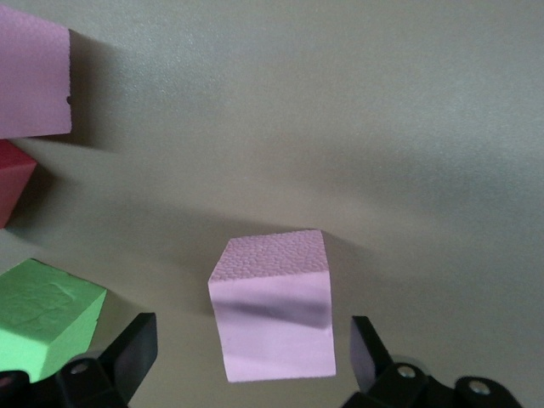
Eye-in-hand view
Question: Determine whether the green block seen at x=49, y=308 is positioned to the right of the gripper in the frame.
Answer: no

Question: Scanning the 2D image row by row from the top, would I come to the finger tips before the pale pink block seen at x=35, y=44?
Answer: no

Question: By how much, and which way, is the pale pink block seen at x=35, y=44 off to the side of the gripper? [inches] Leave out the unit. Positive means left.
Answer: +4.4

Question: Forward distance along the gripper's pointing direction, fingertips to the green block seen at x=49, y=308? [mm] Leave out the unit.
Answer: 39

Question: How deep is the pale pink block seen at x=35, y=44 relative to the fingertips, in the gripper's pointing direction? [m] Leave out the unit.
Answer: 0.016

